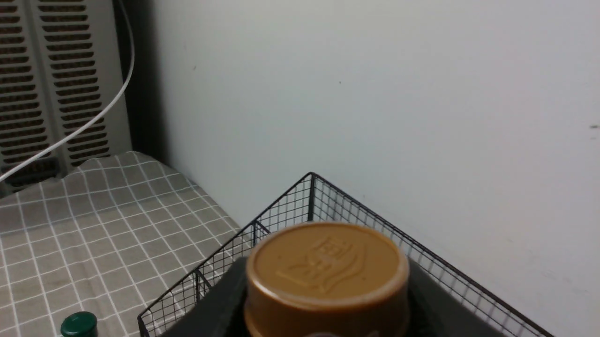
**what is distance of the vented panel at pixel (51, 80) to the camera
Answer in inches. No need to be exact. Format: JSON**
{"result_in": 31}

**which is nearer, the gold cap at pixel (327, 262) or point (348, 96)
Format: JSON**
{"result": "gold cap at pixel (327, 262)"}

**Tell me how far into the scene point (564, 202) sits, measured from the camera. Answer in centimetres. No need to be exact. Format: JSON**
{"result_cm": 33}

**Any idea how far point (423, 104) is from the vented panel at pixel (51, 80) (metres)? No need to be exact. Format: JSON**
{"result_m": 0.71}

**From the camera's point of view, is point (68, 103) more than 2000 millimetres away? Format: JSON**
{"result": false}

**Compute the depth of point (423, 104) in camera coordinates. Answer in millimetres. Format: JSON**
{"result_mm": 410}

